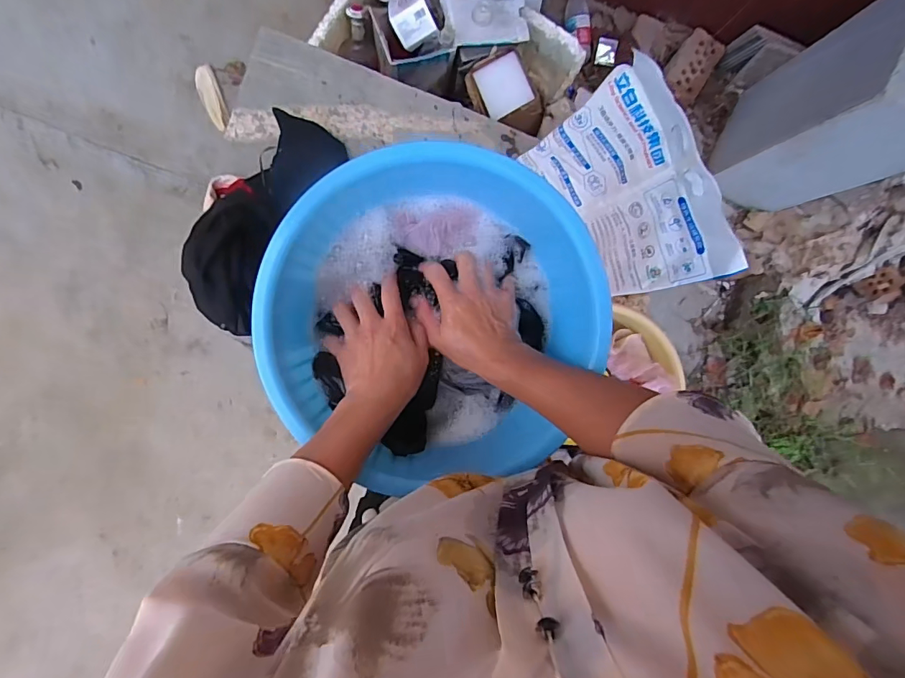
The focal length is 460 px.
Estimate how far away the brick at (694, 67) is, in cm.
138.5
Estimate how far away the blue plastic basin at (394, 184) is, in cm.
49.4
